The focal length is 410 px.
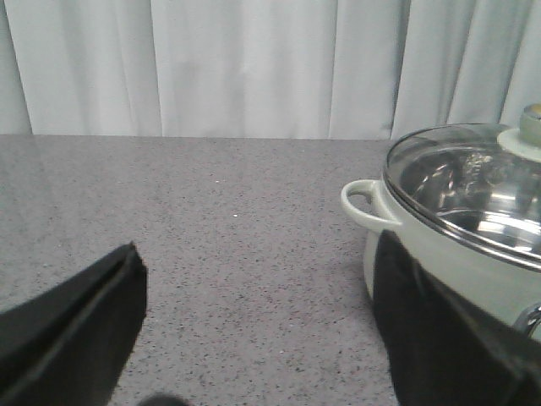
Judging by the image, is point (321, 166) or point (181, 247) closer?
point (181, 247)

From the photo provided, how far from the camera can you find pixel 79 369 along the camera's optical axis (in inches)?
3.06

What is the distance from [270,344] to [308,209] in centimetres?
23.6

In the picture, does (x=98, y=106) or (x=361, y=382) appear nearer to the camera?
(x=361, y=382)

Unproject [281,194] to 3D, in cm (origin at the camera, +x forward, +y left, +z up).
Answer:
(60.8, -1.6, -1.6)

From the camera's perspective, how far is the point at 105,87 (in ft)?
2.52

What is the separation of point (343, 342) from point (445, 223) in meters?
0.15

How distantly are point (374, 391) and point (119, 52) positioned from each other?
0.67 meters

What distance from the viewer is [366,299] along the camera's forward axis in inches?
16.35

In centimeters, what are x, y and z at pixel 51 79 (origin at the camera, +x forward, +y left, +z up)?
(76.7, 40.4, 19.3)

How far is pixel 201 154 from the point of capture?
0.75 meters

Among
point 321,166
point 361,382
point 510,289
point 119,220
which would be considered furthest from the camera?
point 321,166

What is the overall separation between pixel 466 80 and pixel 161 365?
2.180ft

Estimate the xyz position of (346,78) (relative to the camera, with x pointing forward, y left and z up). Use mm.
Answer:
(733, -132, 187)

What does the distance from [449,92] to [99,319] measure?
774 mm

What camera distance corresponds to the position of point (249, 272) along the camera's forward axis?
453 millimetres

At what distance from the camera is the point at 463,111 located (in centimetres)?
75.7

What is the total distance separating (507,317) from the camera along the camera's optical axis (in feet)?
0.87

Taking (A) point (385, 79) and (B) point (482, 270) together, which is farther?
(A) point (385, 79)

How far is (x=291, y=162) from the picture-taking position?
710mm

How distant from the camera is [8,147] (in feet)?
2.56

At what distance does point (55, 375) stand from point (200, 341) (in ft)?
1.05

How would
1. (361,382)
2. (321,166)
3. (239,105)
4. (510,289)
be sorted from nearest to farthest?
(510,289) < (361,382) < (321,166) < (239,105)
